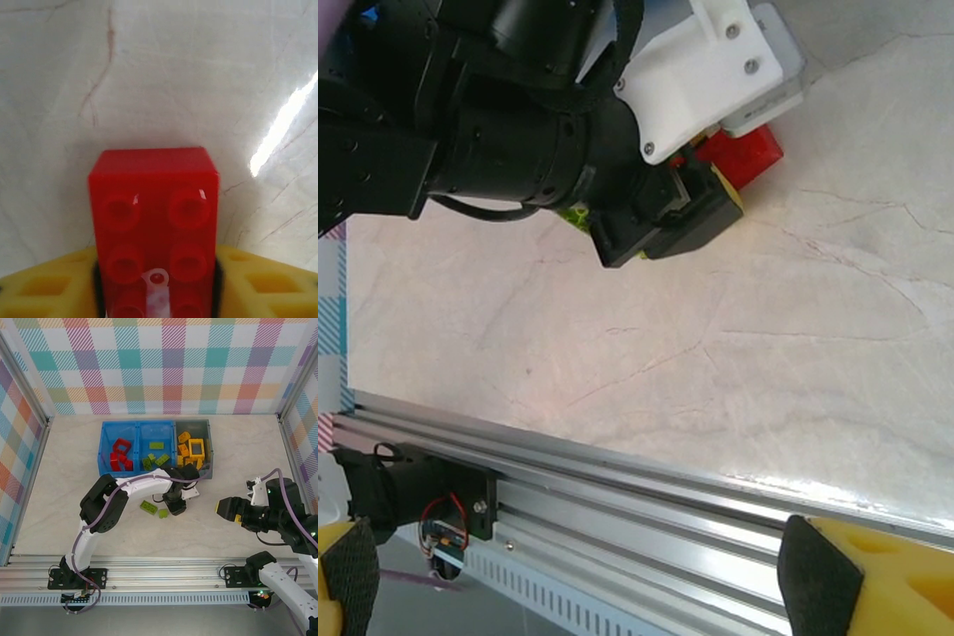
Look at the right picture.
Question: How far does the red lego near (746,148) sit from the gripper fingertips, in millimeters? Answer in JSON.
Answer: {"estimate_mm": 287}

